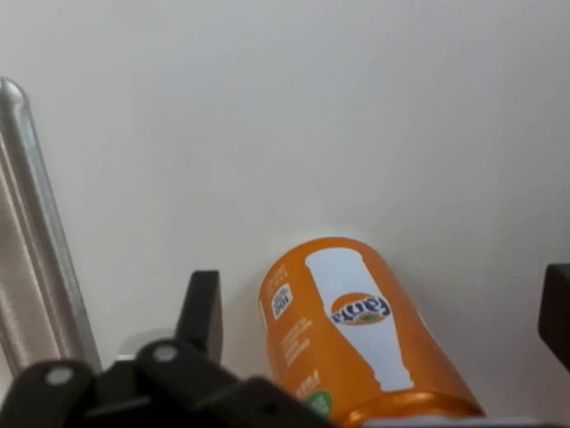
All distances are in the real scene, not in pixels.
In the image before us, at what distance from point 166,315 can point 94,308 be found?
0.03m

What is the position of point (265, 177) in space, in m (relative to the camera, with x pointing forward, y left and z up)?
(0.206, 0.007, 0.013)

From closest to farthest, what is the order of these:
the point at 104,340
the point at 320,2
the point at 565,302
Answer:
the point at 565,302 → the point at 320,2 → the point at 104,340

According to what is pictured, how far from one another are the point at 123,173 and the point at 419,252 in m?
0.11

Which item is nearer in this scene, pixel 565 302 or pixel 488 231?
pixel 565 302

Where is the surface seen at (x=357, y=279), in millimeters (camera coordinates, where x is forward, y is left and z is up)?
(191, -23, -21)

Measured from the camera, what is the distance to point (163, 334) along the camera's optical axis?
0.23 m

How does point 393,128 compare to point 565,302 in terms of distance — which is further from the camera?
point 393,128

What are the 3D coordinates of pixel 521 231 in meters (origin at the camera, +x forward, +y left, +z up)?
(0.228, -0.089, -0.007)

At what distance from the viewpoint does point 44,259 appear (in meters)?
0.20

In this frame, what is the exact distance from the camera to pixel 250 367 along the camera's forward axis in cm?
23.6

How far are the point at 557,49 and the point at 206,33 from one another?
4.55 inches

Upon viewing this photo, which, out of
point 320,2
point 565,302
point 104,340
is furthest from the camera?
point 104,340

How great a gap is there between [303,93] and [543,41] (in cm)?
8.1

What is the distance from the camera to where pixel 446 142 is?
210mm

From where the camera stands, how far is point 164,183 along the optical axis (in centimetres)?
20.2

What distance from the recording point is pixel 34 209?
0.19 metres

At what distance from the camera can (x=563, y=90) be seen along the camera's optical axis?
0.685 ft

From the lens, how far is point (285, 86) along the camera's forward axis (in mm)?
194

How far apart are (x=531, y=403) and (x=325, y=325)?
141 millimetres

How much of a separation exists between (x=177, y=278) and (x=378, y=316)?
80 millimetres

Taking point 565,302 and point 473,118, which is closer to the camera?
point 565,302

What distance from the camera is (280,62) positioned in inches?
7.53
